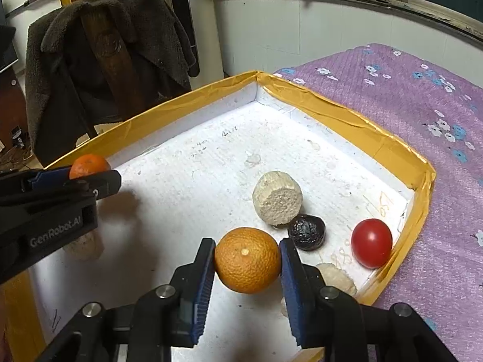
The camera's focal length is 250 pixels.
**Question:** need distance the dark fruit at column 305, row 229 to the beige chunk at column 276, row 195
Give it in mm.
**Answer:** 28

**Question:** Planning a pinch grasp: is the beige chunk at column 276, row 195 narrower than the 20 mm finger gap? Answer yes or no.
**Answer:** no

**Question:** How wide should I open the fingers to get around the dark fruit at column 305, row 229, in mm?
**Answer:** 24

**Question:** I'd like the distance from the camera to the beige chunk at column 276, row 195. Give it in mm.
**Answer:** 150

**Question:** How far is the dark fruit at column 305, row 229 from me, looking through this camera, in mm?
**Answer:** 148

